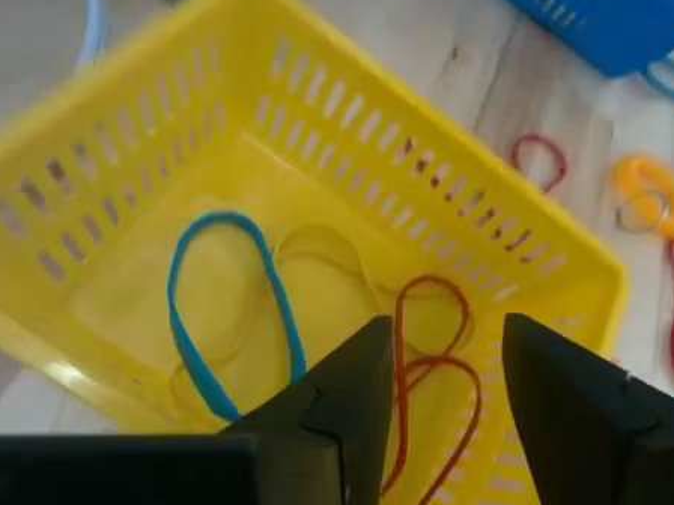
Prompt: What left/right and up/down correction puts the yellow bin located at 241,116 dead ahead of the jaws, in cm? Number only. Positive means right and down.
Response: [-7.1, -4.1]

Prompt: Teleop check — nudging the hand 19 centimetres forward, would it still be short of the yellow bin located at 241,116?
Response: no

